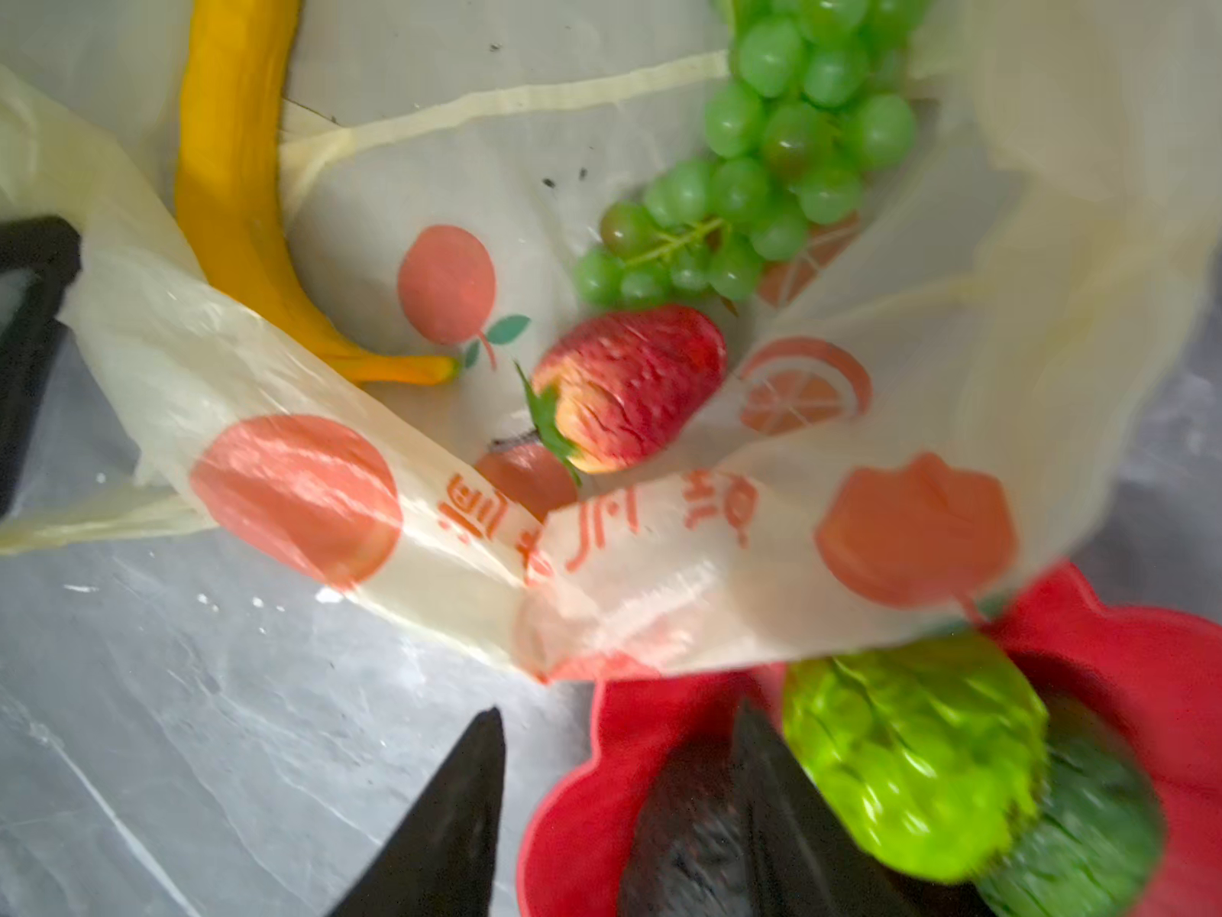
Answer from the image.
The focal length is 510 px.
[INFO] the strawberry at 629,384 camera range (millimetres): 168
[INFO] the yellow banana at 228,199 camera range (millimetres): 190
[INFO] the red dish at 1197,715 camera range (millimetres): 163
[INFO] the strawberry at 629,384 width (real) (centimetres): 4.8
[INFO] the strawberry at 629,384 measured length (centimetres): 6.8
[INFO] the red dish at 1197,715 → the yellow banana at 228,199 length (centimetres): 36.9
